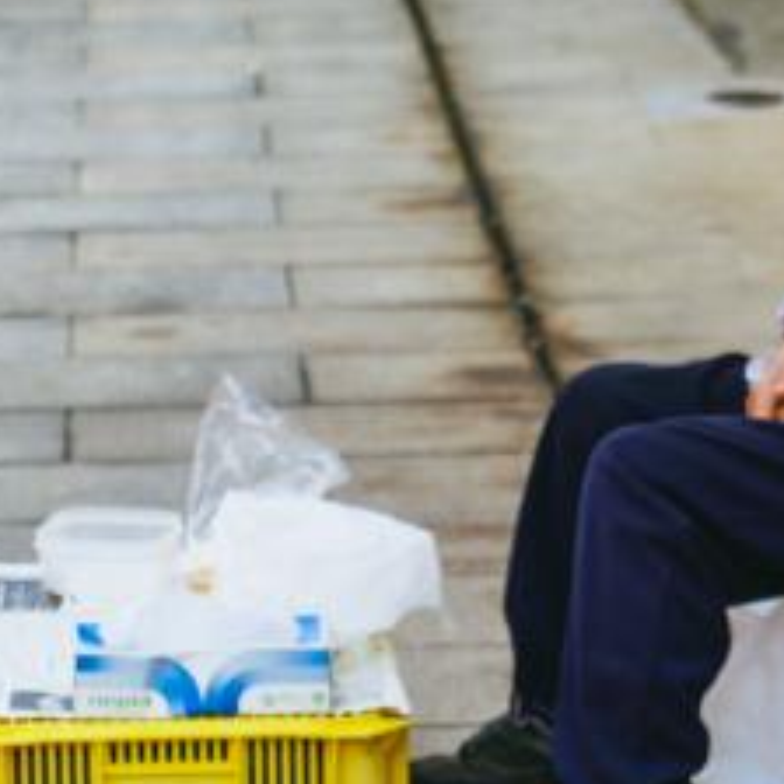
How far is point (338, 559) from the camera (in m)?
5.215
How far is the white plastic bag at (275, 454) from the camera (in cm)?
568.4
